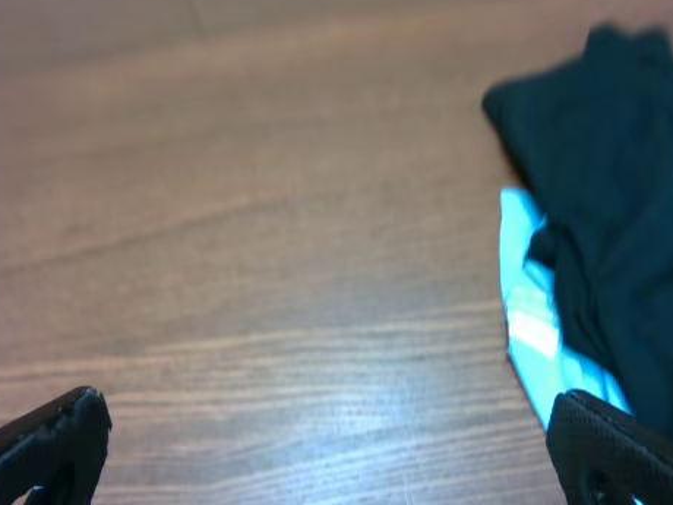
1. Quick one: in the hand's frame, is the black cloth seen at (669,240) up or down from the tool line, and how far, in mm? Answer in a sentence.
The gripper's vertical error to the black cloth seen at (669,240), expressed in its own frame, is 51 millimetres down.
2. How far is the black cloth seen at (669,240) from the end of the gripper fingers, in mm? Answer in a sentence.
Right now, the black cloth seen at (669,240) is 292 millimetres from the gripper tips.
